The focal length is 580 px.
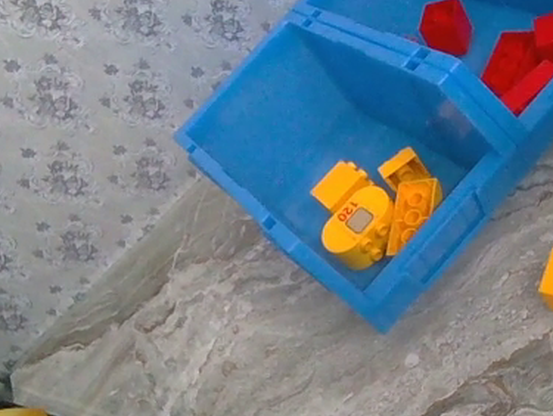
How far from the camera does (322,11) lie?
0.481 m

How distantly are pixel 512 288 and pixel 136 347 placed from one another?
364 mm

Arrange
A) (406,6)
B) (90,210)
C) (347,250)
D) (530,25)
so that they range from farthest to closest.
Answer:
1. (90,210)
2. (406,6)
3. (530,25)
4. (347,250)

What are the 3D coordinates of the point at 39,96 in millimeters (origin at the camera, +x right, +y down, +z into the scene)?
(-224, -105, 573)

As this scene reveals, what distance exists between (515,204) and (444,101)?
102mm

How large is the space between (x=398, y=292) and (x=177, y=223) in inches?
12.85

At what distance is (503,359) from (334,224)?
0.163 meters

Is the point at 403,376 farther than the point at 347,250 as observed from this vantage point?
No

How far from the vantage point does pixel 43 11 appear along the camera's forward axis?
21.17 inches

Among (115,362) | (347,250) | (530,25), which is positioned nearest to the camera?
(347,250)

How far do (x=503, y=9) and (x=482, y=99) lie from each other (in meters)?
0.204

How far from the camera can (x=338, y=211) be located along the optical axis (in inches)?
18.52

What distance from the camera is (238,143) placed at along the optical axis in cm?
53.2

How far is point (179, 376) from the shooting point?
519 mm

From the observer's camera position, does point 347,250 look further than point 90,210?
No

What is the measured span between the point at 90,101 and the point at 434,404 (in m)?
0.434

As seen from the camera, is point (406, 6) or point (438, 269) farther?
point (406, 6)

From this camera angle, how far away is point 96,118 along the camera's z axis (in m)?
0.606

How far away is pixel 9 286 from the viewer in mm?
661

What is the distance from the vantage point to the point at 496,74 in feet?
1.479

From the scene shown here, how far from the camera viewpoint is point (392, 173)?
1.501 ft

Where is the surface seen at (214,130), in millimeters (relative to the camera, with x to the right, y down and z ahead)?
(-53, -67, 516)

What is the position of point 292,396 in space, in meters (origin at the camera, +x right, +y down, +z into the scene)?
(0.013, 0.143, 0.437)
